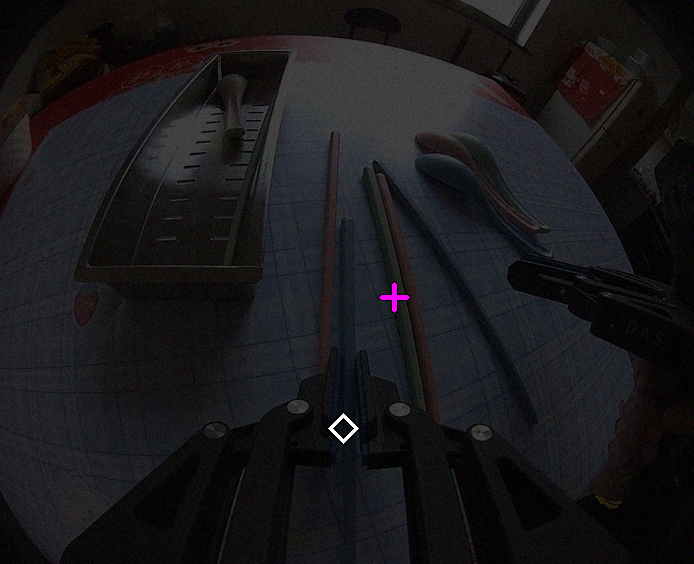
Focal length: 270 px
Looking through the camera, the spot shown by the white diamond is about 0.12 m away.
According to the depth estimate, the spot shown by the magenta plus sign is 0.15 m from the camera.
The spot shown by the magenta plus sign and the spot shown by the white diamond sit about 0.08 m from each other.
